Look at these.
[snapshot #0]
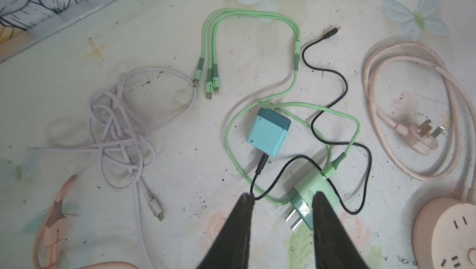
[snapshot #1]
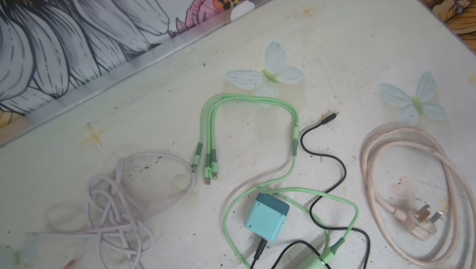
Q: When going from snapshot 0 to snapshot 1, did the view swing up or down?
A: up
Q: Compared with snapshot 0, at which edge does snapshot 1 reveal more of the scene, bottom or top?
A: top
